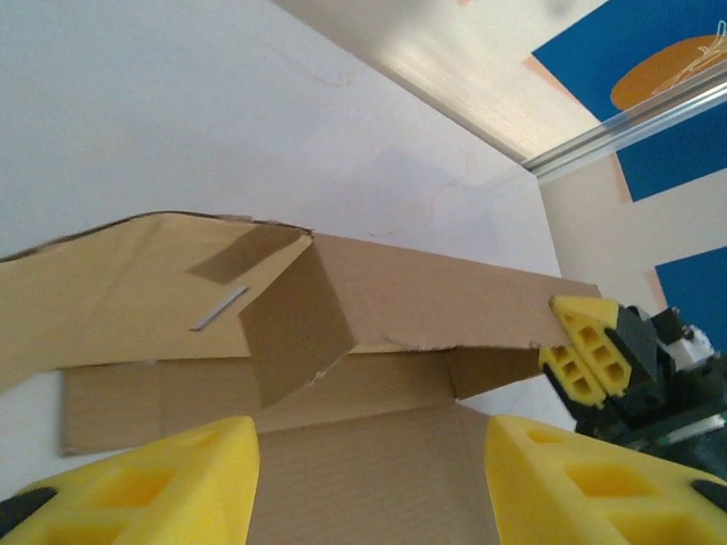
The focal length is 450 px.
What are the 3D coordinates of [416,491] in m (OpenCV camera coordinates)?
(0.044, 0.185, 0.374)

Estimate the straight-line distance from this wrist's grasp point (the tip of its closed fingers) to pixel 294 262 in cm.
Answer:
9.3

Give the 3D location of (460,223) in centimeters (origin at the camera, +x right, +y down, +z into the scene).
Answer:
(12.2, -6.2, 56.7)

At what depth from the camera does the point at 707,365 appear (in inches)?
9.95

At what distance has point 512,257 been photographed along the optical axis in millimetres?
643

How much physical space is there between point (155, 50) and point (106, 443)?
0.28 metres

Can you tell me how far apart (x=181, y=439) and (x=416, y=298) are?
0.399ft

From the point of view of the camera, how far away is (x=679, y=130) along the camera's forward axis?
694mm

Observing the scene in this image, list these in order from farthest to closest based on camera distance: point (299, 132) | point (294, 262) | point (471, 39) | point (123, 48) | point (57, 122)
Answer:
point (471, 39), point (299, 132), point (123, 48), point (57, 122), point (294, 262)

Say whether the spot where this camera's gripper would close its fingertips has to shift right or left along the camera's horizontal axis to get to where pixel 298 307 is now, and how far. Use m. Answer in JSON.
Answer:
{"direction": "left", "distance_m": 0.026}

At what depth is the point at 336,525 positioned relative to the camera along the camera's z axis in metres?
0.31

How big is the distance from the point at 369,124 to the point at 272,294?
0.36m

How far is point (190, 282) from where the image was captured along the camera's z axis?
174mm

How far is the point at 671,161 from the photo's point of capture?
0.70 meters

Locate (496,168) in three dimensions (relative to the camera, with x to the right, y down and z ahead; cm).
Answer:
(20.8, -16.2, 70.0)

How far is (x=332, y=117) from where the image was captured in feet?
1.48

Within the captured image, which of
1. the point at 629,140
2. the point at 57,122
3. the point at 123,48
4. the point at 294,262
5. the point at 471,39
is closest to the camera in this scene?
the point at 294,262

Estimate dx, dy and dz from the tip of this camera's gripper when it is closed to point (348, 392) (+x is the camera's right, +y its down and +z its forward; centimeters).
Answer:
(-1.4, 6.1, 26.4)

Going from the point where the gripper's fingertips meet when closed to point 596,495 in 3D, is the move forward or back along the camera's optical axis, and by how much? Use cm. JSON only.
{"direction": "back", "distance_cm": 2.1}

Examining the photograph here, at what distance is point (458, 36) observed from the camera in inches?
20.95

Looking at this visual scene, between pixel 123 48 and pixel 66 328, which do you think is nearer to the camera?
pixel 66 328

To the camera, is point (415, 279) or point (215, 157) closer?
point (415, 279)

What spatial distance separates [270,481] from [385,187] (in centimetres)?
30.7

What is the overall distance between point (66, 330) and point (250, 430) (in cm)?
13.4

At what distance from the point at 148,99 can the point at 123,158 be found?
55mm

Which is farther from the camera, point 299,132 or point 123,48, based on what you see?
point 299,132

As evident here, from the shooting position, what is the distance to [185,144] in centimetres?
32.4
